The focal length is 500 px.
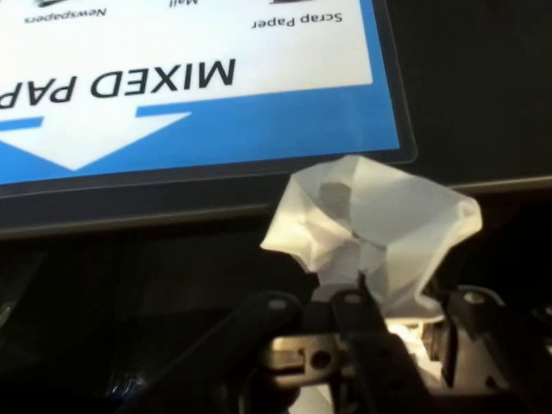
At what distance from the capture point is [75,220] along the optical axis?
0.212m

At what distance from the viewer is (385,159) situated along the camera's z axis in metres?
0.206

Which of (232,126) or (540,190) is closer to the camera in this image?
(540,190)

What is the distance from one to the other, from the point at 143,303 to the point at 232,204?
0.424 meters

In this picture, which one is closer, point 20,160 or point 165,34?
point 20,160

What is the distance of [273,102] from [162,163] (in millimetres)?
57

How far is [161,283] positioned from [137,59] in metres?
0.386

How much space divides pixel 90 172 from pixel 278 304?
0.133m

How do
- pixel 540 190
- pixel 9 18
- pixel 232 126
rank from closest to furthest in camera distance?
1. pixel 540 190
2. pixel 232 126
3. pixel 9 18

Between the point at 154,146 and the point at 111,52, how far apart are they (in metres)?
0.072

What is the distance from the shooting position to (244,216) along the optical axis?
206 mm

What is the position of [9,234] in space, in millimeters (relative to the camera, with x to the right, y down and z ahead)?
(-111, 12, 216)

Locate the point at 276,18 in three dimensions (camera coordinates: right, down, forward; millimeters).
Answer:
(0, -98, 262)

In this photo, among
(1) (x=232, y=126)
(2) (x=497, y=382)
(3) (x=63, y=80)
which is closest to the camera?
(2) (x=497, y=382)

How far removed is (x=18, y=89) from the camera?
10.12 inches

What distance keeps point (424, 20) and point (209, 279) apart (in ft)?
1.378

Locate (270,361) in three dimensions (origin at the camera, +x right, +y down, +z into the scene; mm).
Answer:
(-1, 35, 112)

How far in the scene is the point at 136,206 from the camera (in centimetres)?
21.1

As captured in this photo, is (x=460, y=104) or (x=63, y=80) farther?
(x=63, y=80)

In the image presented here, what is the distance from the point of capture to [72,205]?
0.708 ft

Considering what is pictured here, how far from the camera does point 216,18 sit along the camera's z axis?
0.880 ft

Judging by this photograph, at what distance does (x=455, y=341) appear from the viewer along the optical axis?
0.393ft

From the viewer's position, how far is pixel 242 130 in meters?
0.224
